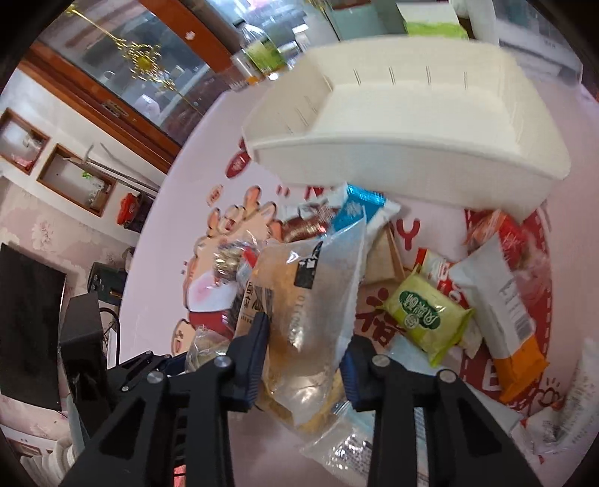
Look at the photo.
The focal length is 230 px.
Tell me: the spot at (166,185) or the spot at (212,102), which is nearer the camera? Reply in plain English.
That's the spot at (166,185).
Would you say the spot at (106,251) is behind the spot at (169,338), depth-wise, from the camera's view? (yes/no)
yes
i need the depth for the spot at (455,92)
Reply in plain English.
Estimated at 0.204 metres.
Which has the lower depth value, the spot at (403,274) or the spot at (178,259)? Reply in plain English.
Pretty sure it's the spot at (403,274).
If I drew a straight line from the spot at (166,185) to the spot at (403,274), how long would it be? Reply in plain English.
Just about 0.560 metres.
